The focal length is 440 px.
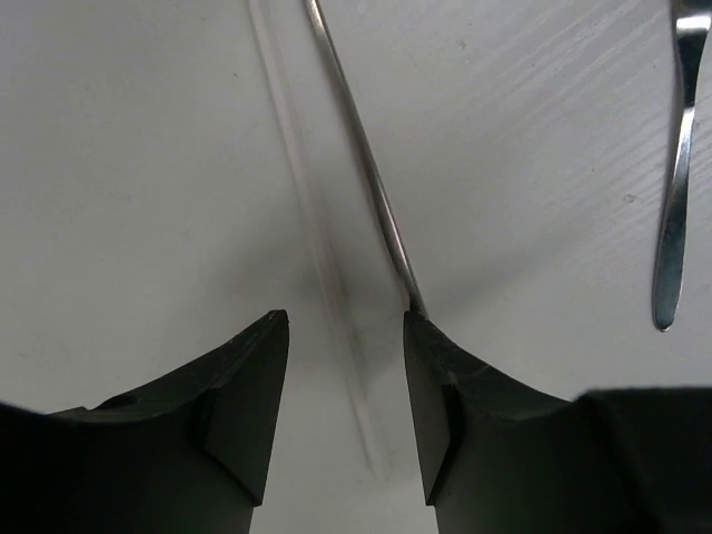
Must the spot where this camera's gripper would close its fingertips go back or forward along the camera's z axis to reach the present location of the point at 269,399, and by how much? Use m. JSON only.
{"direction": "back", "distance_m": 0.030}

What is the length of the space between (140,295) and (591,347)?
0.166 meters

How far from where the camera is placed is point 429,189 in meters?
0.135

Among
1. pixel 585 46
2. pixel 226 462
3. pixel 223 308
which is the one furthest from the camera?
pixel 223 308

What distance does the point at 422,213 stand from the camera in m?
0.138

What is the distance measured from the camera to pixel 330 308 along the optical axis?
0.516 feet

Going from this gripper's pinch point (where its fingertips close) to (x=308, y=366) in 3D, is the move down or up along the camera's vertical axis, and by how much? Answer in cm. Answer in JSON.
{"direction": "down", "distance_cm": 2.0}

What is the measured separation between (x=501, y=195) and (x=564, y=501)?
0.348 ft

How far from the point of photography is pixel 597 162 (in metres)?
0.126

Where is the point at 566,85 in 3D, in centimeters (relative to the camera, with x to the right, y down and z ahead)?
(5.7, -5.2, 11.8)

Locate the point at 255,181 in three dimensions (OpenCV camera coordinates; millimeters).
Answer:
(-34, -30, 141)

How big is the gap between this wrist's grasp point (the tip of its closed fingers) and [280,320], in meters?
0.022

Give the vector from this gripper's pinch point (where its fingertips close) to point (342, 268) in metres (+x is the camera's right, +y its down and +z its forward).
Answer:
(0.000, -0.018, 0.001)

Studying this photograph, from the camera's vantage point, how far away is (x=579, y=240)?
0.445 feet

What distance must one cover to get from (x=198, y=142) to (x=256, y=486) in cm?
10.3

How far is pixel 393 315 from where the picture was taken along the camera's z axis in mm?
155

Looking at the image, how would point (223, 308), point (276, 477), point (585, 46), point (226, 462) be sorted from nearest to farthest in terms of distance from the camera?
point (226, 462) → point (585, 46) → point (223, 308) → point (276, 477)

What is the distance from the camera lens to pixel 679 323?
14.3 cm

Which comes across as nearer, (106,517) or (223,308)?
(106,517)

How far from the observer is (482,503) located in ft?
0.208

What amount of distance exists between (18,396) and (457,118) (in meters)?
0.224

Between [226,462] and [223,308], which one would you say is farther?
[223,308]

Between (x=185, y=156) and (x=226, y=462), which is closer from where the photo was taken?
(x=226, y=462)

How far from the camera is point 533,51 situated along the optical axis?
0.381 ft

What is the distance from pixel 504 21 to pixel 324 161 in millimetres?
63

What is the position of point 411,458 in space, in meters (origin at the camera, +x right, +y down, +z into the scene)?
(0.022, 0.078, 0.183)

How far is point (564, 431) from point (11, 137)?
0.183 metres
